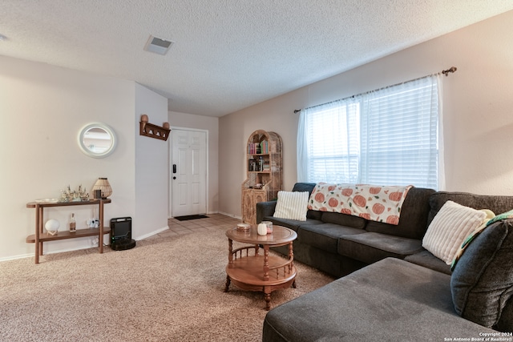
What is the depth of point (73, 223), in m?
3.161
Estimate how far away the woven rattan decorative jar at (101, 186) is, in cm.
326.6
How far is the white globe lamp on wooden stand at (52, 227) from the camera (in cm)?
295.6
